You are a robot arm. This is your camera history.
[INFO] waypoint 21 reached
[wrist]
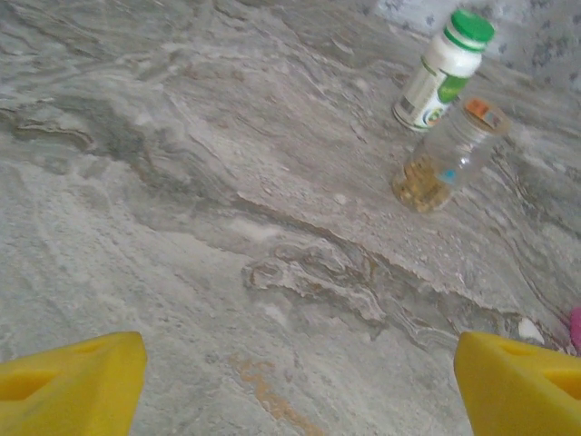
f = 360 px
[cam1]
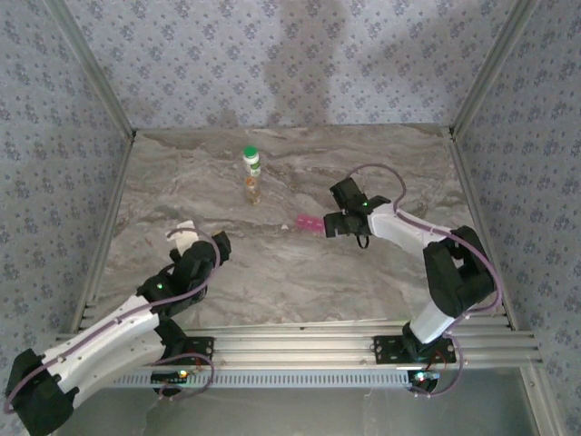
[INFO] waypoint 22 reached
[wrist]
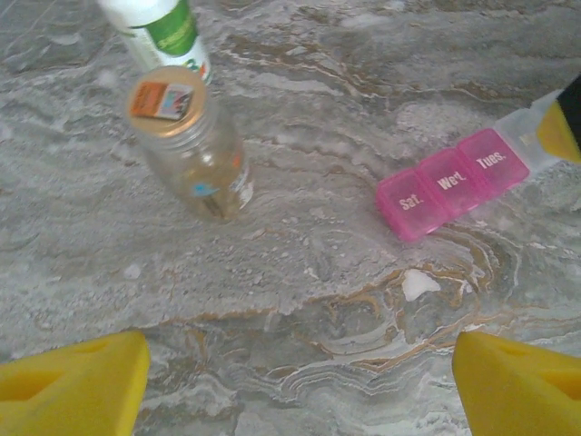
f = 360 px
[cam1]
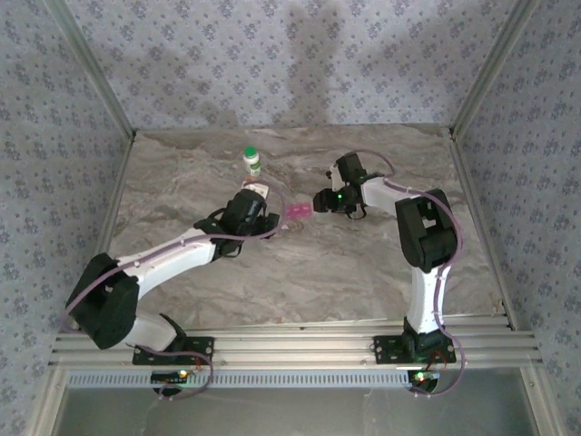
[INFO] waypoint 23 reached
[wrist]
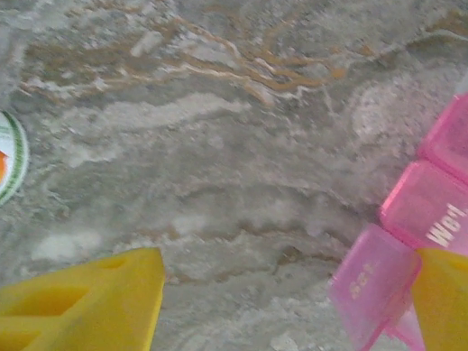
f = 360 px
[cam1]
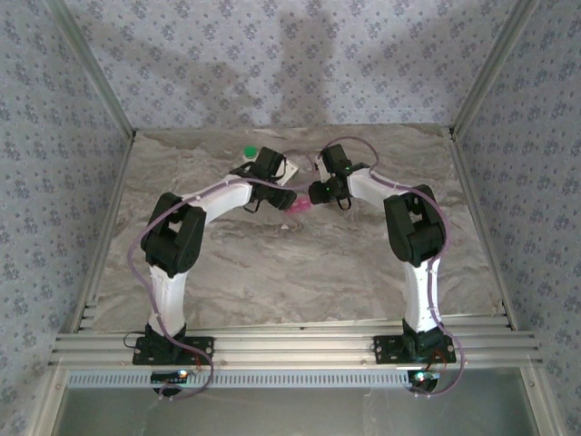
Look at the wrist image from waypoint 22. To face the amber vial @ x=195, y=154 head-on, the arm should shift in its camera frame up.
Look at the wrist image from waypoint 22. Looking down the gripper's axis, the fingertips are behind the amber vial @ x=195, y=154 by 0.096m.
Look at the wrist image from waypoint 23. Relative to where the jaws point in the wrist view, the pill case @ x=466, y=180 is 0.006m up.
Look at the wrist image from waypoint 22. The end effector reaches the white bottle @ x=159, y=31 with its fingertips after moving 0.088m left, 0.082m up and 0.178m forward.
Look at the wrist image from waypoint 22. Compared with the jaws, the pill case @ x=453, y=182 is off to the right.
